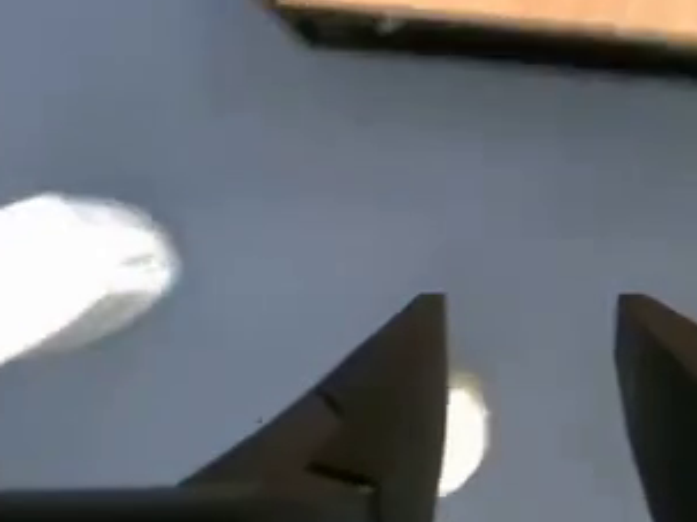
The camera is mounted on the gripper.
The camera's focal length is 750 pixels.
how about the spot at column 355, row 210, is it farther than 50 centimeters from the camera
No

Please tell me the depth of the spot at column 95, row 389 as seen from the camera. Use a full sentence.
The distance from the camera to the spot at column 95, row 389 is 28.3 centimeters.

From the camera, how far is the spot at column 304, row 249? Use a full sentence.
Seen from the camera, the spot at column 304, row 249 lies at a depth of 26.9 centimeters.

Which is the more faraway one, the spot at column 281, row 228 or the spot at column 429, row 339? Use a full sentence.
Given the spot at column 281, row 228 and the spot at column 429, row 339, the farther one from the lens is the spot at column 281, row 228.

